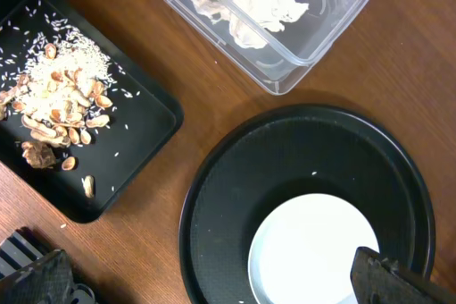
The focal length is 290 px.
| lateral move to align with the shallow black bin at column 309, row 148 | Right: 13cm. |
| tool tip to the shallow black bin at column 309, row 148 along axis | 30cm. |
